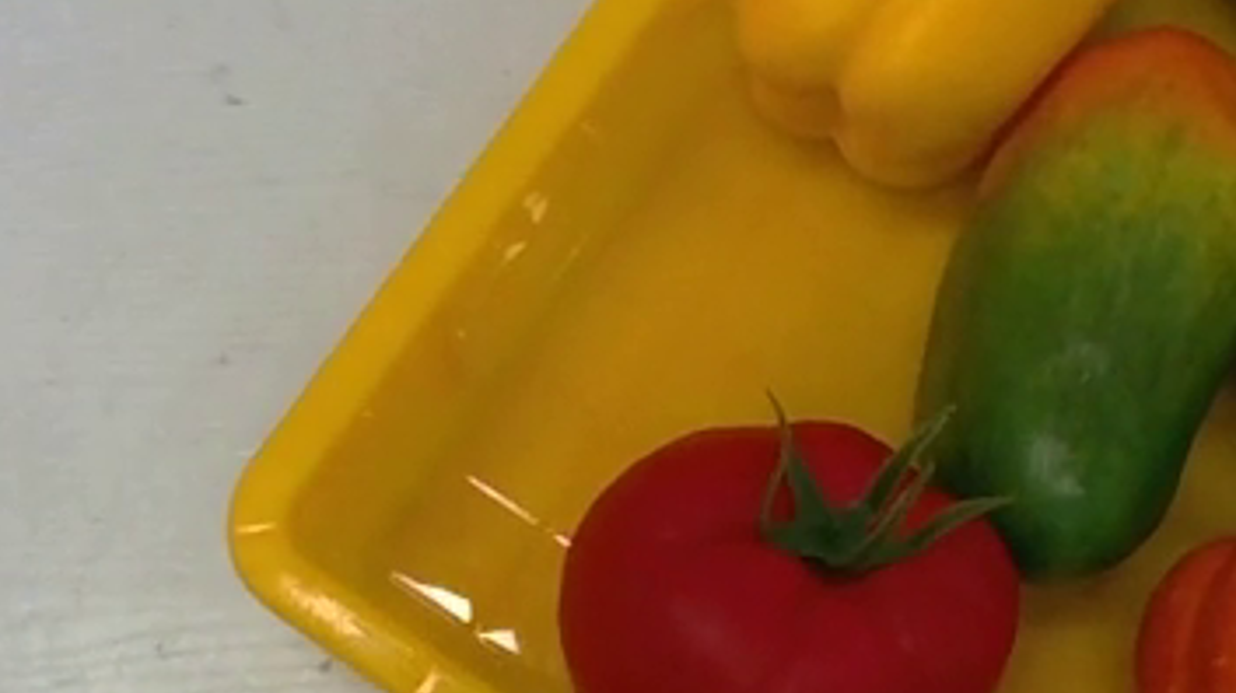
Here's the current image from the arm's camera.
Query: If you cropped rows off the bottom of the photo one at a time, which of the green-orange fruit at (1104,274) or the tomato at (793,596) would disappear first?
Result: the tomato
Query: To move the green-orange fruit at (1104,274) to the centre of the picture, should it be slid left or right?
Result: left
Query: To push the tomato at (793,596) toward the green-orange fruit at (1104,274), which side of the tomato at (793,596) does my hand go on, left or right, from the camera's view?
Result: left
